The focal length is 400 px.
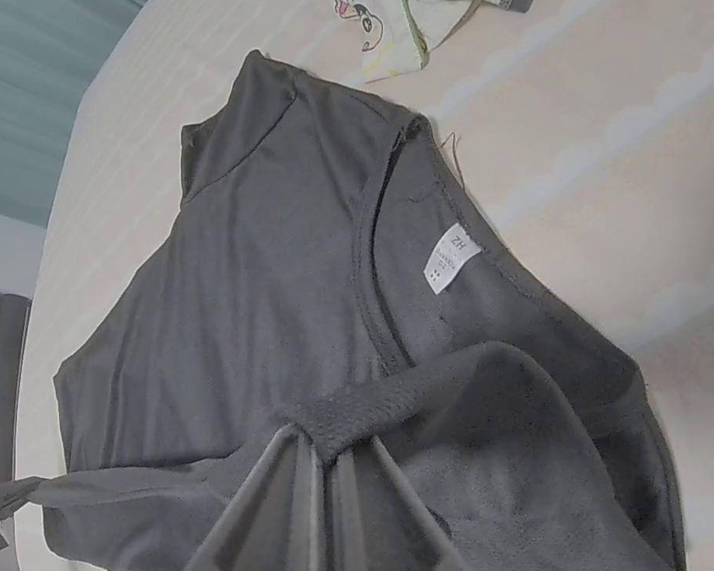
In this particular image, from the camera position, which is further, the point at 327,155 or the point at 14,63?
the point at 14,63

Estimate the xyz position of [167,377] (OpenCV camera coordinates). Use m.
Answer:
(-0.162, 0.084, 0.329)

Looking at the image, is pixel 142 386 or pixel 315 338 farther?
pixel 142 386

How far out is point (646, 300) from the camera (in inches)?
5.75

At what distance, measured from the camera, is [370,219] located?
22.9 cm

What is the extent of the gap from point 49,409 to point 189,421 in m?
0.463

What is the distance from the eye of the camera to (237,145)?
320 mm

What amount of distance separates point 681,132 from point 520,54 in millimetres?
97

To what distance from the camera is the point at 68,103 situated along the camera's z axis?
1514 mm

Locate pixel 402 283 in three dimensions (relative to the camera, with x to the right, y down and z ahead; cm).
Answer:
(2.4, -0.1, 21.3)

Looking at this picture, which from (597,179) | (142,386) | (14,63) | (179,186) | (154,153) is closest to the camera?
(597,179)

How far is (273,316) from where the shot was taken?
0.264 m

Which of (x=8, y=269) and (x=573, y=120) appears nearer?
(x=573, y=120)

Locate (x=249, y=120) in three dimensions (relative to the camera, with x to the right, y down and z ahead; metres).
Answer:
(-0.091, -0.140, 0.315)

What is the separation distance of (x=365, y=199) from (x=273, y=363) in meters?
0.119

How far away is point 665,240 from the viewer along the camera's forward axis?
0.144 meters

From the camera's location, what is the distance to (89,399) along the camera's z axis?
42.8 cm

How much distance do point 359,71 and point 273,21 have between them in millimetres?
183

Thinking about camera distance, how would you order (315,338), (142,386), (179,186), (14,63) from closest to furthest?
(315,338)
(142,386)
(179,186)
(14,63)

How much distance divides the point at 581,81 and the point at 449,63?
0.083 metres

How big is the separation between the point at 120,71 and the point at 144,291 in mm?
802

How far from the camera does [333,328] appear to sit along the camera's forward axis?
0.233m

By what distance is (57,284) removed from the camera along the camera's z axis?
683mm
